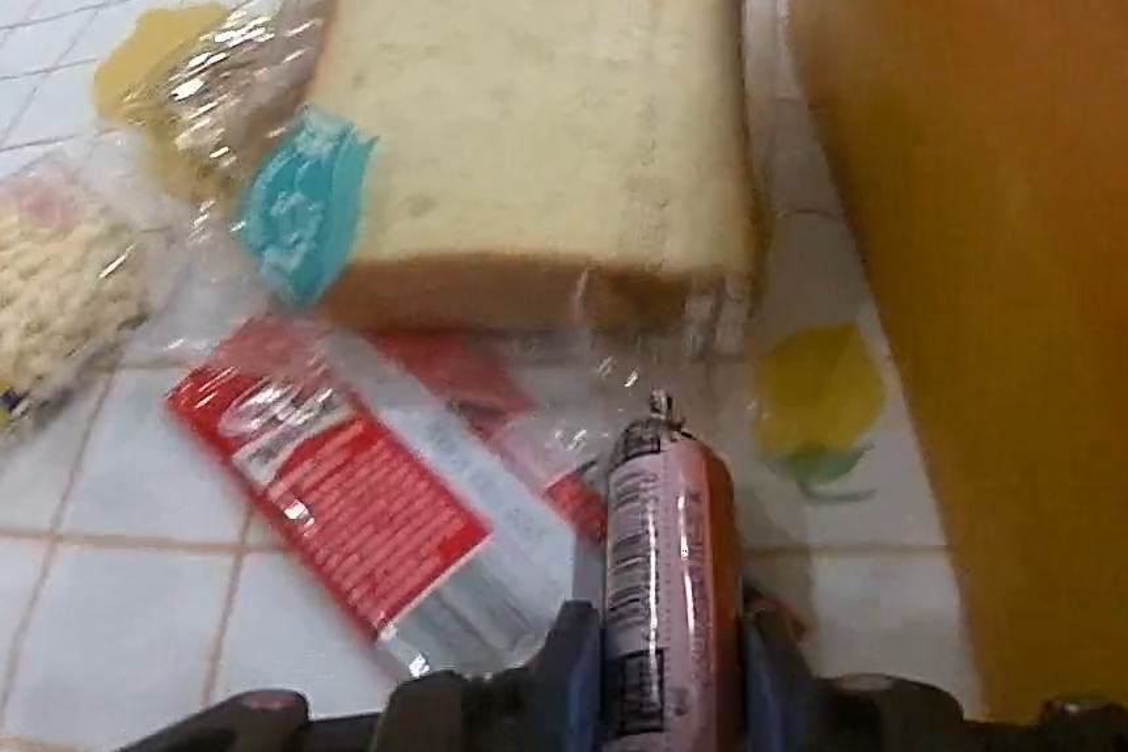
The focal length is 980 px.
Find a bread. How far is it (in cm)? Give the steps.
Pixel: (543, 76)
Endpoints: (344, 121), (743, 109)
Size in pixels = √((743 − 344)² + (121 − 109)²) = 399 px
Actual size ≈ 7.6 cm
Depth = focal length × actual size / size in pixels = 980 × 7.6 / 399 = 18.7 cm
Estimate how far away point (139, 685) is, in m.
0.15
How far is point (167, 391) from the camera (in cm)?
19.1
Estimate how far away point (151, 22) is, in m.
0.29
